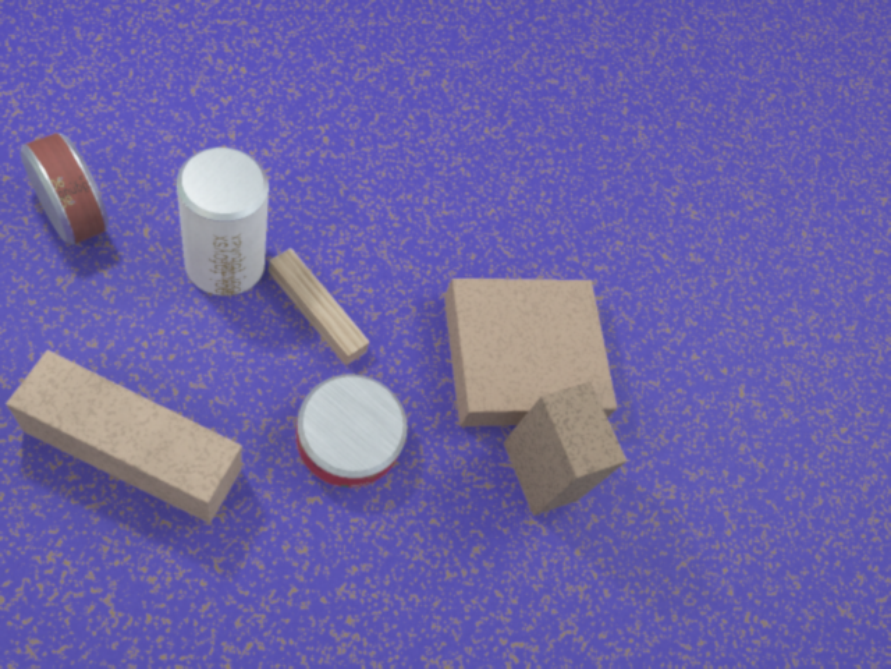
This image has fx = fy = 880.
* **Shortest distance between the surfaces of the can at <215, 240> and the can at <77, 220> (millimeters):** 59
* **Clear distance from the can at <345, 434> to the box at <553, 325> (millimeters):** 51
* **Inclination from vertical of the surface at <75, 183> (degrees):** 56
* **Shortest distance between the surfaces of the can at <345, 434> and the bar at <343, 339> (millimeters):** 21
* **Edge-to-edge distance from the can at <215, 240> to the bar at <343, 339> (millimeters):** 4
